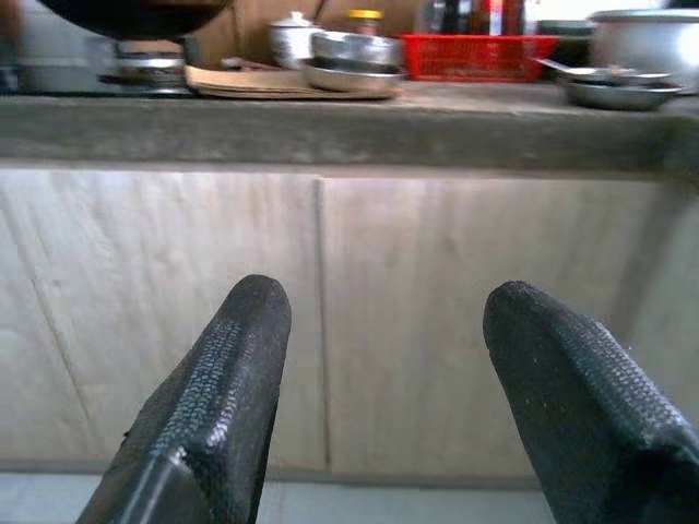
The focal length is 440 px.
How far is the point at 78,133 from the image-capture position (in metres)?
0.586

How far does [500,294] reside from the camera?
9.8 centimetres

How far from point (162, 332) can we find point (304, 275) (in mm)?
271

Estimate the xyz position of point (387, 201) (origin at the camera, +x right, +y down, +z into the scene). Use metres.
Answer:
(0.051, -0.077, 0.619)

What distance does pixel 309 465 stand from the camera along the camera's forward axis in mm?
907

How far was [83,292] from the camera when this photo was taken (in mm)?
711

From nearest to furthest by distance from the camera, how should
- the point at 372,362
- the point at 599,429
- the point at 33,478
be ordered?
the point at 599,429
the point at 372,362
the point at 33,478

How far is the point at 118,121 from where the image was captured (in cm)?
57.7

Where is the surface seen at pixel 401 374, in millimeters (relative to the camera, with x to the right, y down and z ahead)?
(89, 204, 773)

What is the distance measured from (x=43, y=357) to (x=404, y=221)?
67.5cm

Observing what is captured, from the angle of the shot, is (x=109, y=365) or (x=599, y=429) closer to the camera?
(x=599, y=429)

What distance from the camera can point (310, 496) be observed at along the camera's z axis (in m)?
0.923

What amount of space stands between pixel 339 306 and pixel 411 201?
0.204m

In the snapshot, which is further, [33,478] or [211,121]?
[33,478]

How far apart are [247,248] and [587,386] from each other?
0.627m

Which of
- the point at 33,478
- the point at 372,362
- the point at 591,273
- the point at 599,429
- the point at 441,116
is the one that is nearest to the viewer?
the point at 599,429

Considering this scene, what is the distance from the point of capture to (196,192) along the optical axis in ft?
2.042

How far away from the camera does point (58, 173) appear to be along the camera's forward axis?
0.614 m

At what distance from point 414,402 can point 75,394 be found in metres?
0.626

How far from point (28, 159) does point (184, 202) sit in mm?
212

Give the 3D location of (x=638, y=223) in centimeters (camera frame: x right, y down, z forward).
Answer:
(41.0, -4.8, 63.3)

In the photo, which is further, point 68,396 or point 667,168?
point 68,396

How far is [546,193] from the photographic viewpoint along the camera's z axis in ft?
2.007
